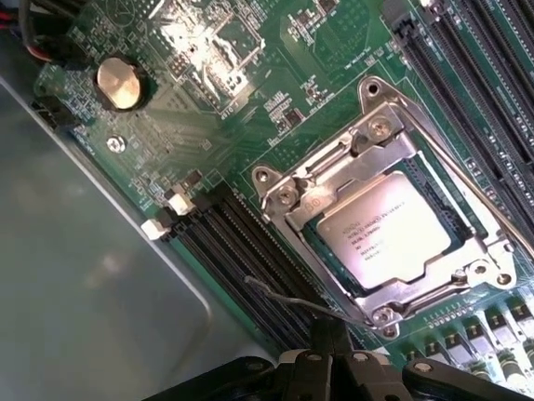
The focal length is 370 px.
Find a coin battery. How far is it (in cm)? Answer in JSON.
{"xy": [118, 82], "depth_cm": 14.7}
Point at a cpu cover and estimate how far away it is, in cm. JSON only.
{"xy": [303, 191], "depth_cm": 14.9}
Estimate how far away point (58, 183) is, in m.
0.153
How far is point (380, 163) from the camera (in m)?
0.133
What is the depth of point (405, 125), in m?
0.131
